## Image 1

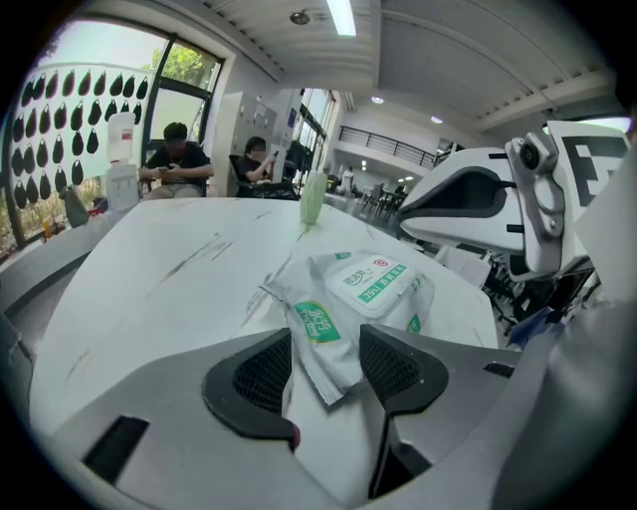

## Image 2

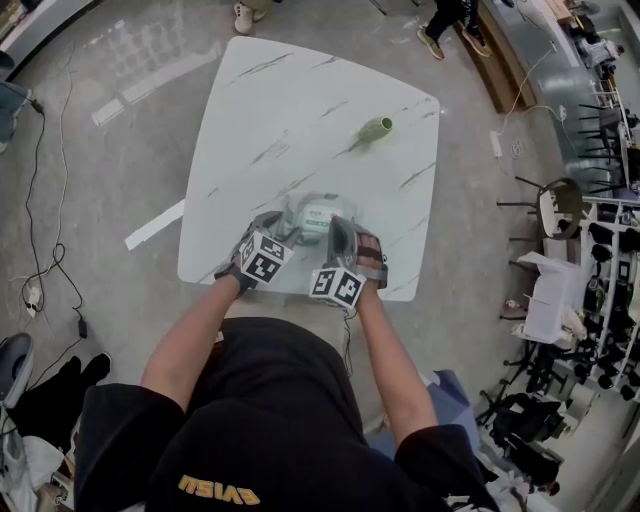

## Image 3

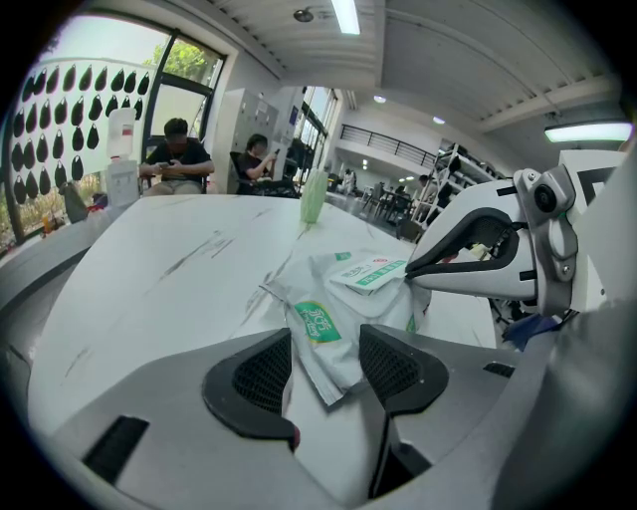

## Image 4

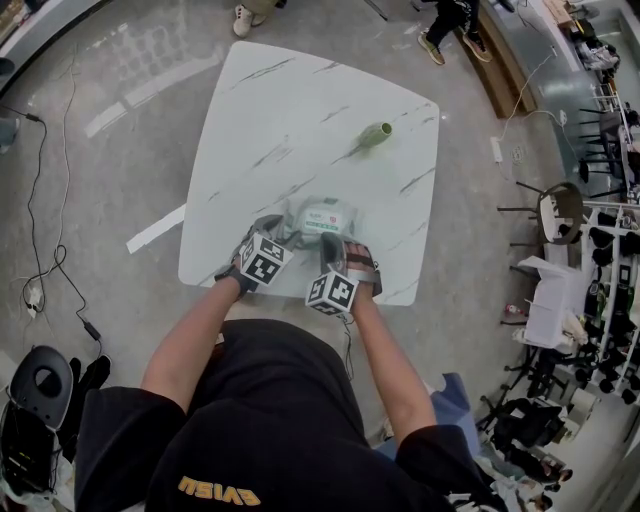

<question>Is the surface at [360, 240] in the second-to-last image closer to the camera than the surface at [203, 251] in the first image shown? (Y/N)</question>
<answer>N.</answer>
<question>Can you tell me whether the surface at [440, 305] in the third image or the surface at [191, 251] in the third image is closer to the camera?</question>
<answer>The surface at [191, 251] in the third image.</answer>
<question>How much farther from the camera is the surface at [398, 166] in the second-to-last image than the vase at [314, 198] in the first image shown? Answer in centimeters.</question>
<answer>476.9 cm.</answer>
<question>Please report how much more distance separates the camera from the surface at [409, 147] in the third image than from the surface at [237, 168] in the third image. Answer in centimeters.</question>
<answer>~323.5 cm.</answer>
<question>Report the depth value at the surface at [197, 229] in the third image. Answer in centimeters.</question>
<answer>~20.8 cm.</answer>
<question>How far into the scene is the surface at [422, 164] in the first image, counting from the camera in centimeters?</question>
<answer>~480.4 cm.</answer>
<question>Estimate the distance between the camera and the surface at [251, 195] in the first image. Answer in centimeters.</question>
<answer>~162.6 cm.</answer>
